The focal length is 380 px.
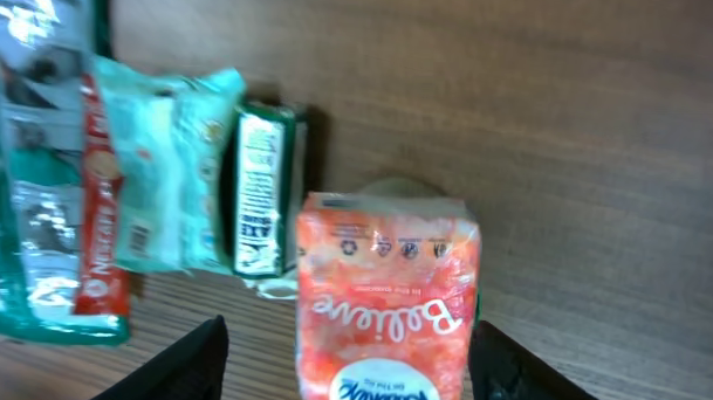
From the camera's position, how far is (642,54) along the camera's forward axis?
0.186m

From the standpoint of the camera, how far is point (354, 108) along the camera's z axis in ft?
0.686

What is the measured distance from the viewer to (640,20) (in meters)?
0.182

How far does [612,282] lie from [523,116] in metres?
0.108

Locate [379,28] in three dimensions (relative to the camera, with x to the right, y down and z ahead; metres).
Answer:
(0.012, -0.089, 0.197)

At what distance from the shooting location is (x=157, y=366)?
67 mm

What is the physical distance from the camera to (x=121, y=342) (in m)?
0.271

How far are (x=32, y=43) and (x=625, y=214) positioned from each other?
1.110 feet

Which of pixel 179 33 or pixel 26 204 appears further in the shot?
pixel 26 204

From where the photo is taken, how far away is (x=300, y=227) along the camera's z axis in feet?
0.374

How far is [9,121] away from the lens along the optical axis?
219mm

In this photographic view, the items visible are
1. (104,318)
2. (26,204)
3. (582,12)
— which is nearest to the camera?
(582,12)

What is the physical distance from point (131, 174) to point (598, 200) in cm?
25.6

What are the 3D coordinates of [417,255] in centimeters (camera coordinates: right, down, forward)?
(1.7, 1.6, 10.8)

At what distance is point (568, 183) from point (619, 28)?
0.078m

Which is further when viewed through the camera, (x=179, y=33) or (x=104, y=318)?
(x=104, y=318)

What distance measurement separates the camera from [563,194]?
0.679ft

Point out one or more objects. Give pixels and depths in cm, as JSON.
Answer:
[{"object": "orange tissue pack", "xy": [385, 287], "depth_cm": 11.3}]
